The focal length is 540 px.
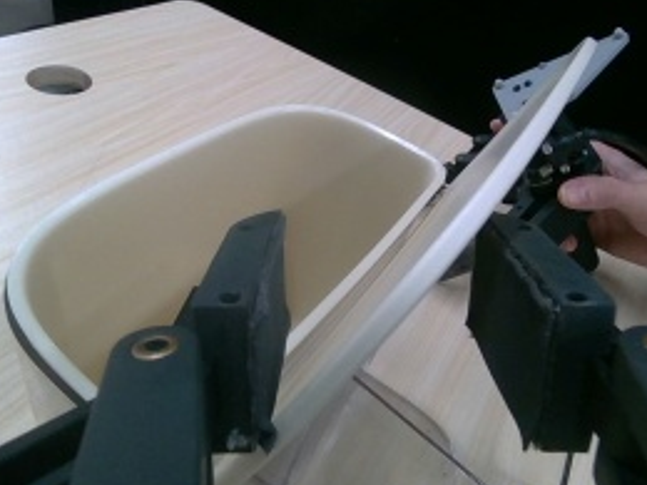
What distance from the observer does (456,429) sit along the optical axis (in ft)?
0.967

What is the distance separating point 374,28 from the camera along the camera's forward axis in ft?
3.271

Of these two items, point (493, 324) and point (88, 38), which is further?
point (88, 38)

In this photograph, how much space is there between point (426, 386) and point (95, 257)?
210 millimetres

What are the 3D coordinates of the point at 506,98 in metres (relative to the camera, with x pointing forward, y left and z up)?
(0.336, -0.116, 0.091)

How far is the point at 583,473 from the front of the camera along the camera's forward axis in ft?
0.956

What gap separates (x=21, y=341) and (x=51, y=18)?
183.3 centimetres

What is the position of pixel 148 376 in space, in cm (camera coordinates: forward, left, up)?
(6.5, 2.1, -1.6)

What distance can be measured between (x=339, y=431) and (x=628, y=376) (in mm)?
226

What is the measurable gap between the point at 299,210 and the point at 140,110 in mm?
264

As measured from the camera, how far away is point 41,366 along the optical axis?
4.63 inches

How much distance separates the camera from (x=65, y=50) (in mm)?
484

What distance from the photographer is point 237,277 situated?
8.2 centimetres

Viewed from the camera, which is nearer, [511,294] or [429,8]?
[511,294]

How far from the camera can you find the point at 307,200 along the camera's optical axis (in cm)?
23.8

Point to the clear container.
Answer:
(386,456)

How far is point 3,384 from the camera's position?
252 millimetres

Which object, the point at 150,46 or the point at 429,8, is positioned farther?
the point at 429,8
